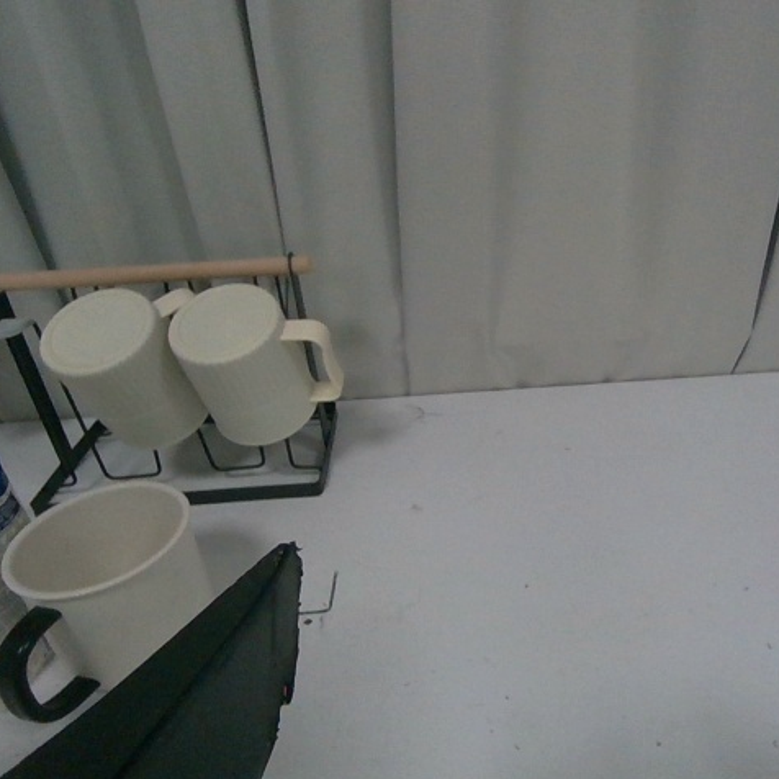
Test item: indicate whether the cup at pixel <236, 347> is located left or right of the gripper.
Left
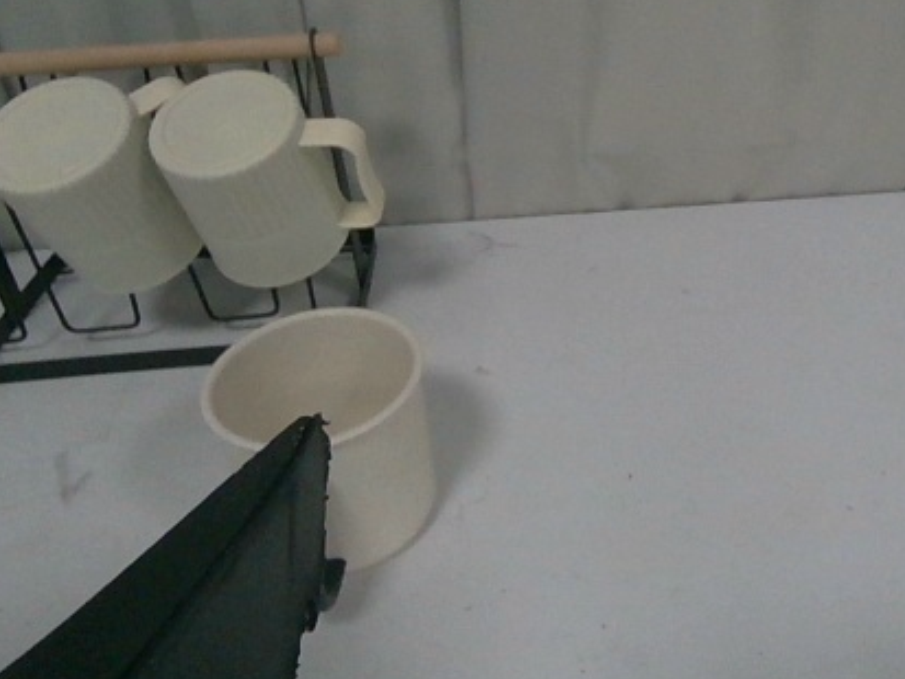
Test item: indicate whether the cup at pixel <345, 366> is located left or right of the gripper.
Left
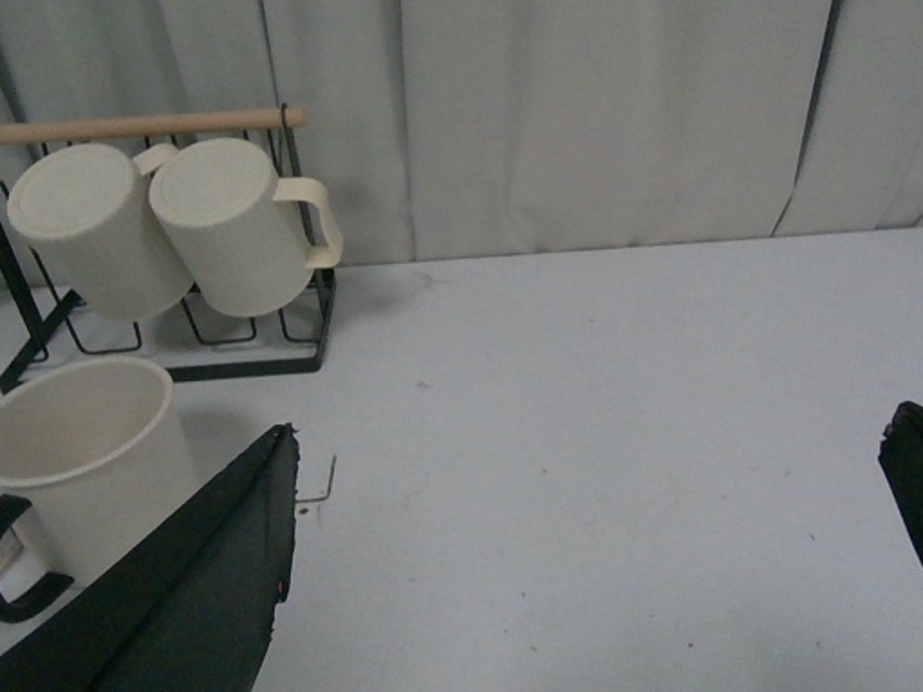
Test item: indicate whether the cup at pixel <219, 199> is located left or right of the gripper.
Left
